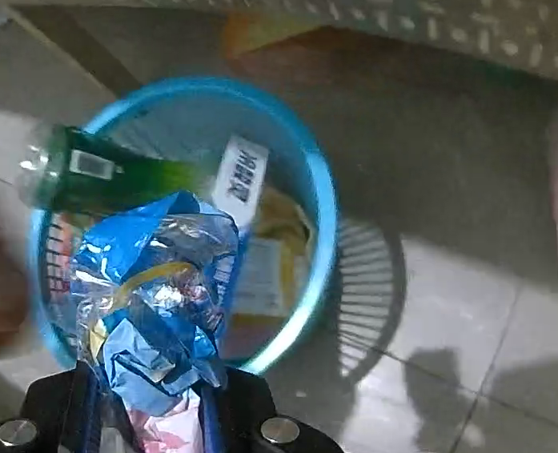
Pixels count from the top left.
(1) Depth estimate for the surface at (477, 126), please.
A) 880 millimeters B) 310 millimeters C) 1482 millimeters D) 522 millimeters
Solution: D
(2) What is the depth value of the surface at (110, 381)?
A) 36 millimeters B) 92 millimeters C) 58 millimeters D) 23 millimeters
Solution: B
(3) What is the distance between the camera and the surface at (53, 334)?
A) 160 millimeters B) 233 millimeters C) 492 millimeters D) 339 millimeters
Solution: D
(4) Estimate the camera's range to the surface at (509, 207).
A) 232 millimeters B) 492 millimeters C) 2205 millimeters D) 1041 millimeters
Solution: B
(5) Give me the direct distance from the surface at (238, 202) to the surface at (477, 126).
A) 126 millimeters B) 199 millimeters C) 312 millimeters D) 491 millimeters
Solution: C
(6) depth of the surface at (363, 210) relative to the surface at (238, 202), how much more
A) 158 millimeters B) 41 millimeters C) 21 millimeters D) 80 millimeters
Solution: A
(7) If you measured straight from the surface at (110, 381) to the surface at (506, 352) with a ruler, what would you get?
A) 3430 millimeters B) 1759 millimeters C) 902 millimeters D) 462 millimeters
Solution: D
